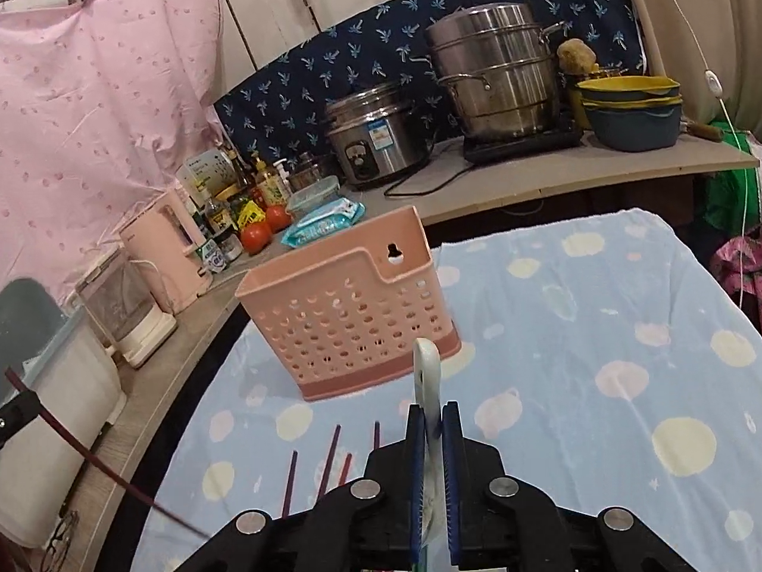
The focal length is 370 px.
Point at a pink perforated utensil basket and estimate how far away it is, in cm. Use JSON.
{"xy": [350, 320], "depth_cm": 33.6}
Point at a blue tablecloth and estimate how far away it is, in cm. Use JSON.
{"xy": [639, 419], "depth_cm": 25.0}
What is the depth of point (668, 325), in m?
0.308
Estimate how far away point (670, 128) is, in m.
0.562
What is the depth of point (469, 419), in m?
0.308
